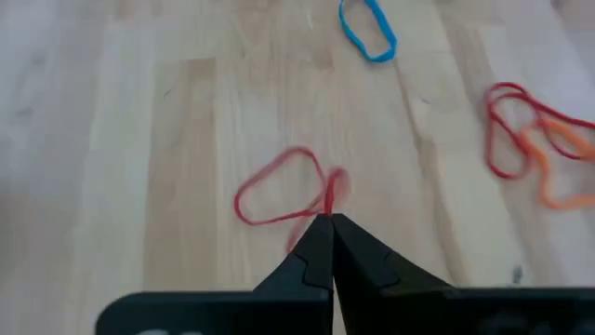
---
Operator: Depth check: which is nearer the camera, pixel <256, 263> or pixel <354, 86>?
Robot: Pixel <256, 263>.
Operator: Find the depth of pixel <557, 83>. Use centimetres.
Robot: 22.0 cm.
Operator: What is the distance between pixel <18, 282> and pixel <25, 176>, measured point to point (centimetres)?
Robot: 7.2 cm.
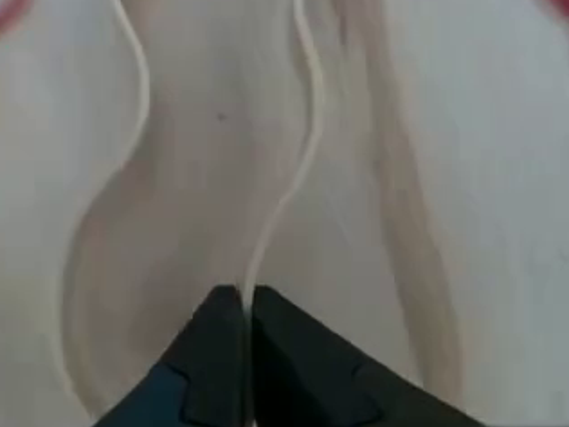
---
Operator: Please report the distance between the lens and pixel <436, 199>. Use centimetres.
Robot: 12.9 cm.
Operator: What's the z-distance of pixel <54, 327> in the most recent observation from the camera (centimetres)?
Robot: 11.5 cm.
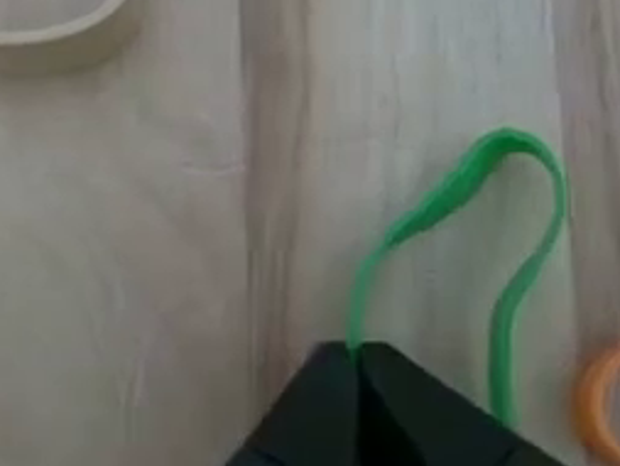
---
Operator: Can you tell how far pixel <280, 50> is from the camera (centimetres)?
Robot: 10.7 cm.
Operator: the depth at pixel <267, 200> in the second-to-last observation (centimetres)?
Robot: 12.4 cm.
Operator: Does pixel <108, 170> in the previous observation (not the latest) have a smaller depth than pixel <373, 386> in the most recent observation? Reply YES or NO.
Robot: NO.
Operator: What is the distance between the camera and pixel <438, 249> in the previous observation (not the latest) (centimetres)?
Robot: 12.8 cm.
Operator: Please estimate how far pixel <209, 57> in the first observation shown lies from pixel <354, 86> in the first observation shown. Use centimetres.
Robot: 11.7 cm.
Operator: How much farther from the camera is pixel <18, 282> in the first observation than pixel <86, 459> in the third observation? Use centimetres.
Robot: 8.7 cm.
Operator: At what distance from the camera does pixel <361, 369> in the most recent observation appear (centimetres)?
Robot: 9.7 cm.
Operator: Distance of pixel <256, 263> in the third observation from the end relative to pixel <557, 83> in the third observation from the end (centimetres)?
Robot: 25.2 cm.
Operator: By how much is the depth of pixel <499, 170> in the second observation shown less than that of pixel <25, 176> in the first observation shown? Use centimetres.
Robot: 7.9 cm.
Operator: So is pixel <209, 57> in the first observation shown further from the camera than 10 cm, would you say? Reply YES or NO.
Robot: YES.
